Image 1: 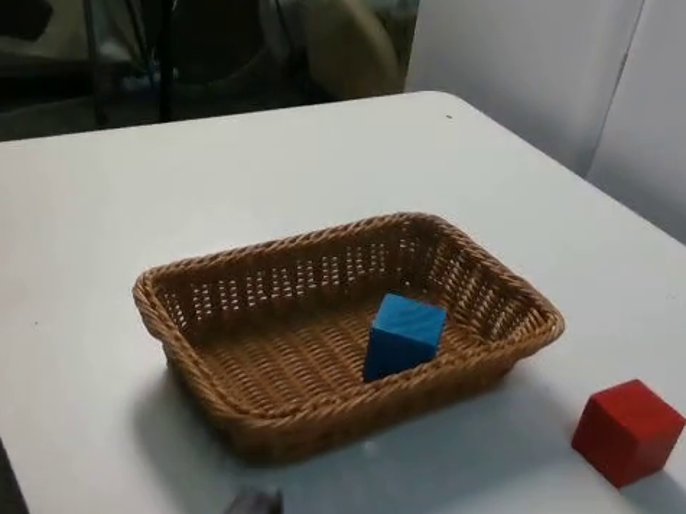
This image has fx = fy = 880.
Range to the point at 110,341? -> It's about 68.7 centimeters away.
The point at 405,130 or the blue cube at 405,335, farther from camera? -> The point at 405,130 is further away.
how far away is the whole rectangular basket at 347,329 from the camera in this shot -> Maybe 72.9 centimeters.
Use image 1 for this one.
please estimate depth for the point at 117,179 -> It's 91.0 centimeters away.
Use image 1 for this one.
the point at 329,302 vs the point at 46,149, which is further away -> I'd go with the point at 46,149.
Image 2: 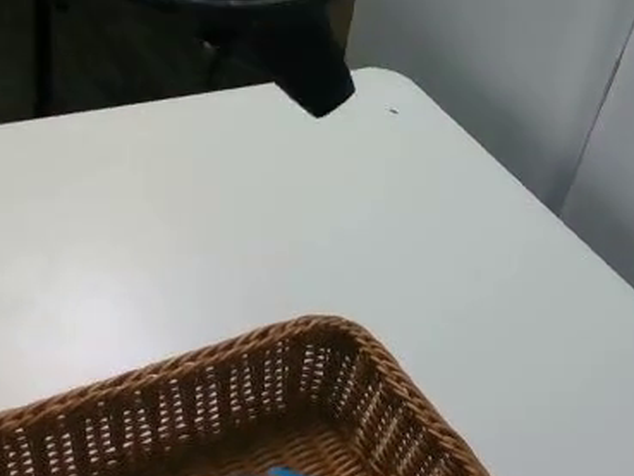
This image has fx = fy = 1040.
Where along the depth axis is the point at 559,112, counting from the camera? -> Close to 102.0 centimeters.
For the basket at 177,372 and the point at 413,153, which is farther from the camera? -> The point at 413,153 is deeper.
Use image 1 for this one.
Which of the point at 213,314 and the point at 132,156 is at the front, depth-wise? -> the point at 213,314
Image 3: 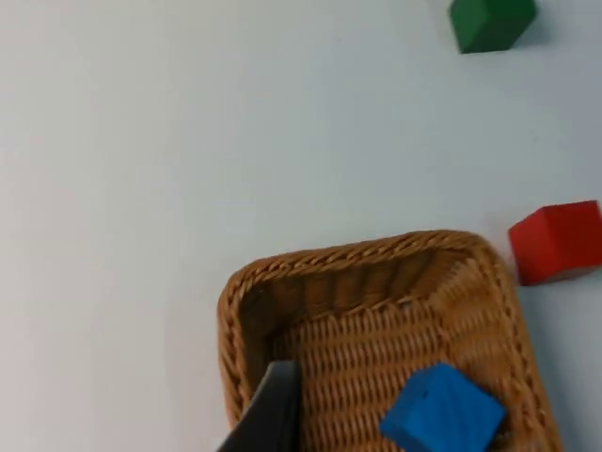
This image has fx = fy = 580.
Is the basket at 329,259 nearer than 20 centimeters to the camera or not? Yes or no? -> no
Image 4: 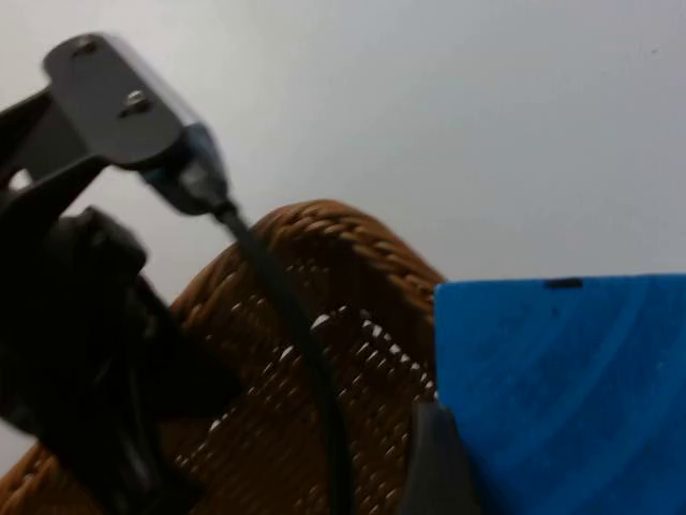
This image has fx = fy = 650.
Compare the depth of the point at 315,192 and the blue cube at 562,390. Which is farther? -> The point at 315,192 is the more distant one.
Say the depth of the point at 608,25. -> Estimated at 45.5 centimeters.
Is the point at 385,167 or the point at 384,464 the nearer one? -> The point at 384,464, by the look of it.
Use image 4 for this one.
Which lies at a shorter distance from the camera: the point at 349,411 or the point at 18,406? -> The nearer one is the point at 18,406.
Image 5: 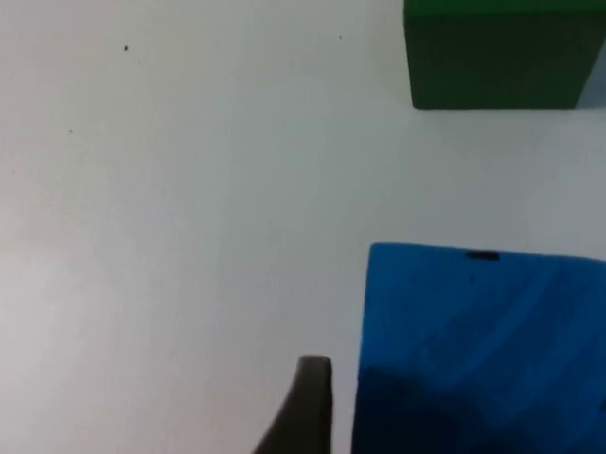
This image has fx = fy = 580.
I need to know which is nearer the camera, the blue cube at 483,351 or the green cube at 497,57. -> It looks like the blue cube is nearer.
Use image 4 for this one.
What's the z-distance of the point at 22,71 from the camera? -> Depth: 49.0 centimeters.
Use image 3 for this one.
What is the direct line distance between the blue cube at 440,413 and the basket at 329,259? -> About 11.7 centimeters, straight-line.
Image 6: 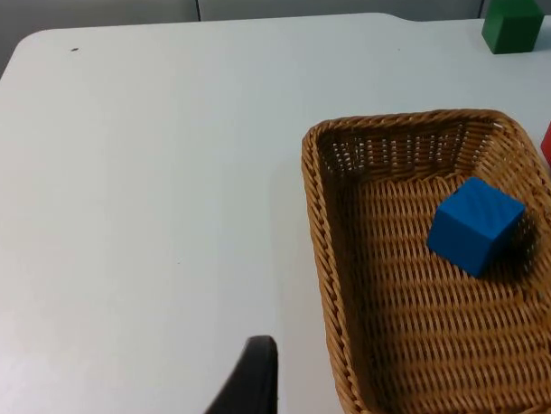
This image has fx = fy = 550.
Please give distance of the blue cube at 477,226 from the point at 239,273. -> It comes to 20.1 centimeters.
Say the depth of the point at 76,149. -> 60.9 centimeters, roughly.
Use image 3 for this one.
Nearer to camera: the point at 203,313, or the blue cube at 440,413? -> the blue cube at 440,413
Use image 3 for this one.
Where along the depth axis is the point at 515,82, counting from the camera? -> About 53.0 centimeters.
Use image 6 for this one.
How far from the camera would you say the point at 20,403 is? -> It's about 41.8 centimeters away.
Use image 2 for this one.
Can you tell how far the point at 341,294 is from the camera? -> Roughly 82.8 centimeters from the viewpoint.
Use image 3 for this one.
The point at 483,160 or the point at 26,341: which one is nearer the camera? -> The point at 26,341 is closest.
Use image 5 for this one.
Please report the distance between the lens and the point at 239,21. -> Its depth is about 22.0 centimeters.
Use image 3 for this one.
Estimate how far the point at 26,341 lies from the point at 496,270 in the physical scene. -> It comes to 32.1 centimeters.
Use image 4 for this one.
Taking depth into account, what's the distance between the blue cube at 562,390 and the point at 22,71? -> About 49.5 centimeters.
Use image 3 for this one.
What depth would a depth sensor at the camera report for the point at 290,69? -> Maybe 49.7 centimeters.
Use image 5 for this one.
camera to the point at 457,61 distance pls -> About 16.9 centimeters.
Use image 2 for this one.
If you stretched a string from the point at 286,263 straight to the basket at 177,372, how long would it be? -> Looks like 22.2 centimeters.
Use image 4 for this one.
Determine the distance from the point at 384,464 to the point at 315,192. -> About 19.3 centimeters, straight-line.
